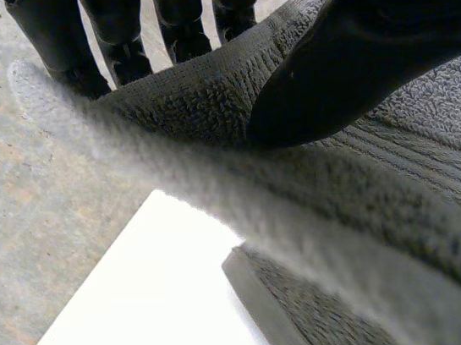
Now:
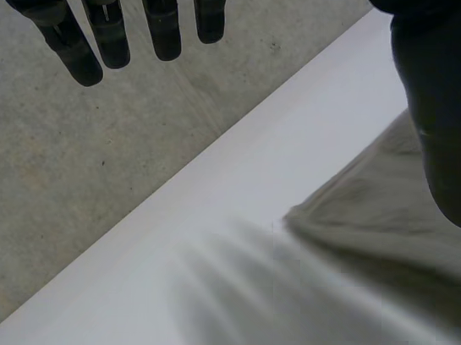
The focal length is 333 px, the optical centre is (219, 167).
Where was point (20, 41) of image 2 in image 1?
out of view
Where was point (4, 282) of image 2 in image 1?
[19, 313]
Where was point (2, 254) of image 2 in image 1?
[8, 283]
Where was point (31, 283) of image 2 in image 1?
[50, 308]
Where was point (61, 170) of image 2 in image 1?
[52, 175]
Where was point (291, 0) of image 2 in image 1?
out of view
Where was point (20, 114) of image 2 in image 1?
out of view
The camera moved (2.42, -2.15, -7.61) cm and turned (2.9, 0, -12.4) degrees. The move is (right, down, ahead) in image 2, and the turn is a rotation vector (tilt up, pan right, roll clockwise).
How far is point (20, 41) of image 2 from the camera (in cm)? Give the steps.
In image 1: out of view, so can't triangulate
Estimated depth ≈ 51.4 cm
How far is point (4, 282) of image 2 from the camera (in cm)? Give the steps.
In image 1: (19, 313)
Lens distortion: small
Without the rotation = (19, 313) rotated by (-2.9, 0, 12.4) degrees = (-14, 286)
Shift in x = -14 - 4 = -18 px
Pixels from centre = -14 - 219 = -233 px
Depth = (focal length × move right - pixels from centre × move ahead) / shift = (333 × 2.42 - (-233) × (-7.61)) / (-18) = (805.86 - 1773.13) / (-18) = -967.27 / (-18) = 53.7 cm
